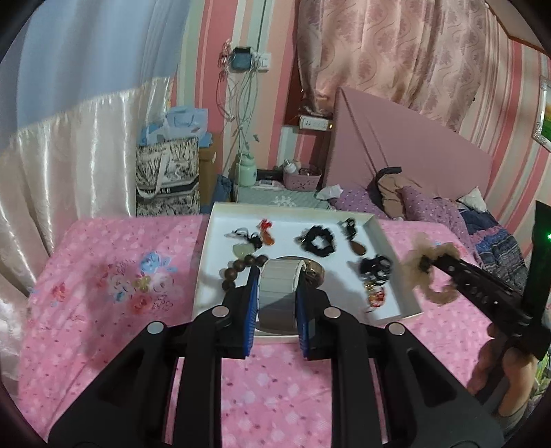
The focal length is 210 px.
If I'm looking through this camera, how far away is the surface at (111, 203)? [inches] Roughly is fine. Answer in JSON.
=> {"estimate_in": 17}
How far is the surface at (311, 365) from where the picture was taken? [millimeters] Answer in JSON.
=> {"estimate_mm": 215}
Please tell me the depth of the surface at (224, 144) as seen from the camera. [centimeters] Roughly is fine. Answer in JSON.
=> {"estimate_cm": 101}
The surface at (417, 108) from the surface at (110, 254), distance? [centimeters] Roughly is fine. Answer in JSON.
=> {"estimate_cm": 155}
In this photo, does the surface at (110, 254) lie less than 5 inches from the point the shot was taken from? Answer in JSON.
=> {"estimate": false}
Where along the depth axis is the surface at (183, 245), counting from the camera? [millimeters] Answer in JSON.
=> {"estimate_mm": 325}
